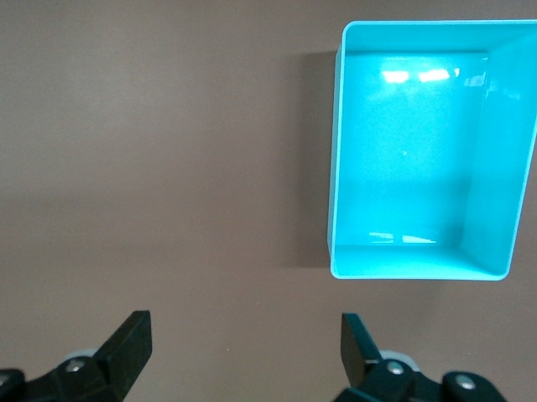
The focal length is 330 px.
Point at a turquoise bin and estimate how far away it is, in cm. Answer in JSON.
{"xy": [435, 96], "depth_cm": 47.5}
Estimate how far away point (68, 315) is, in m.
0.585
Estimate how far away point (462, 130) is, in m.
0.485
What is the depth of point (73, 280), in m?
0.568
